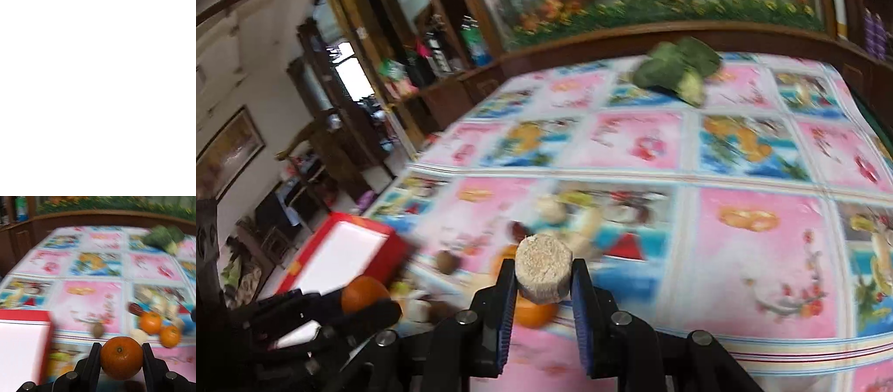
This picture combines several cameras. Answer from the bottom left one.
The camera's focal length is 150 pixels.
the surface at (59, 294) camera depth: 0.297m.
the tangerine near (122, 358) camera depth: 0.090m.
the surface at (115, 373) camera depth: 0.091m.
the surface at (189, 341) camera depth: 0.195m.
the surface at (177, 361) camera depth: 0.173m.
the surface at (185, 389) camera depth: 0.051m.
